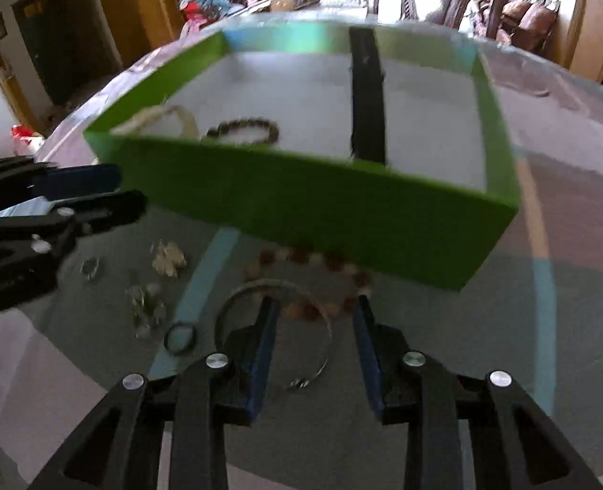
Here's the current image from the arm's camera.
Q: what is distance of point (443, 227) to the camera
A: Approximately 11.1 cm
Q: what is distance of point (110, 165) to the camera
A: Approximately 14.8 cm
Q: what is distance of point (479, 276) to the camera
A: Approximately 15.2 cm
